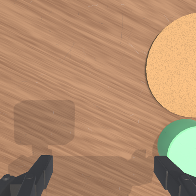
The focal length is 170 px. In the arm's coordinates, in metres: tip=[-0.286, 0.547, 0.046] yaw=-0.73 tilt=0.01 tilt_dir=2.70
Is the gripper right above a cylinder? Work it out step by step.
Cylinder: at (194, 148)
Spot straight below the gripper: (101, 146)
Gap right in the picture ≈ 0.083 m
Gap up in the picture ≈ 0.011 m
Picture right, in the arm's axes = (cos(yaw), sin(yaw)) = (cos(-0.73), sin(-0.73)) = (0.745, -0.667)
Picture up, in the arm's axes = (-sin(yaw), cos(yaw)) = (0.667, 0.745)
Move = gap right · picture right + gap up · picture up = 0.083 · (0.745, -0.667) + 0.011 · (0.667, 0.745) = (0.069, -0.047) m
New position = tip + move = (-0.286, 0.547) + (0.069, -0.047) = (-0.217, 0.500) m
Length of the move = √(0.069² + (-0.047)²) = 0.083 m
Lined up (within 0.02 m)? 0.083 ≥ 0.02, so no
